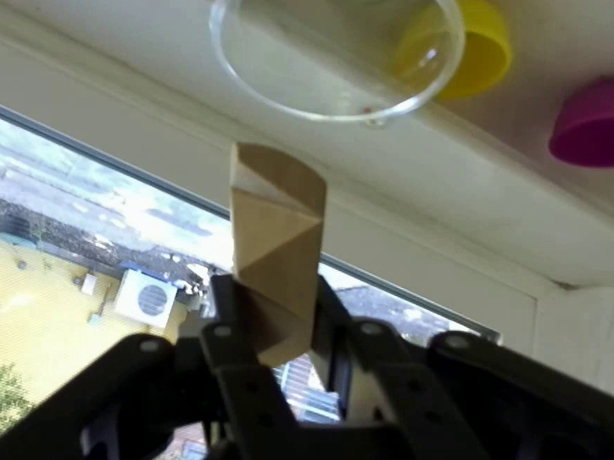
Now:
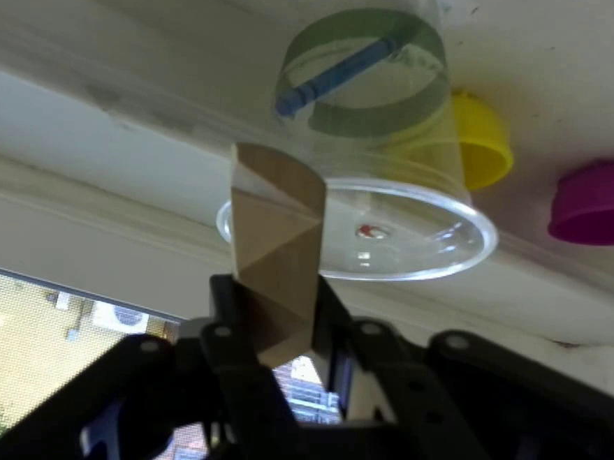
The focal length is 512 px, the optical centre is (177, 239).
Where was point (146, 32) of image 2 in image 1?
out of view
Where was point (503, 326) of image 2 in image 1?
[503, 258]
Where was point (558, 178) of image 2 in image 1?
[563, 99]
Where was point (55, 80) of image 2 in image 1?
out of view
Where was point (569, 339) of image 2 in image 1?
[569, 278]
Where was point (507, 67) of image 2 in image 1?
out of view
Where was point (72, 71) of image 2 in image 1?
out of view
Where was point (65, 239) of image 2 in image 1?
[95, 106]
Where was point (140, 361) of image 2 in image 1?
on the gripper
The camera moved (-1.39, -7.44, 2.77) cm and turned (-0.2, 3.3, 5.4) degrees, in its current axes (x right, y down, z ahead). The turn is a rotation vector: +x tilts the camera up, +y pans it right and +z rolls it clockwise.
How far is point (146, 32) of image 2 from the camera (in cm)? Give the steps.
Same point in image 1: out of view, so can't triangulate
Depth ≈ 25.6 cm
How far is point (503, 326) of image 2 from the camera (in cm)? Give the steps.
Same point in image 1: (503, 258)
Lens distortion: small
Without the rotation = (503, 258) rotated by (0.2, -3.3, -5.4) degrees = (463, 227)
Parallax in y = 227 - 326 = -99 px
Pixels from centre = 227 - 239 = -12 px
Depth = (focal length · move down - pixels from centre · move ahead) / parallax = (512 · (-7.44) - (-12) · 2.77) / (-99) = (-3809.28 - (-33.24)) / (-99) = -3776.04 / (-99) = 38.1 cm
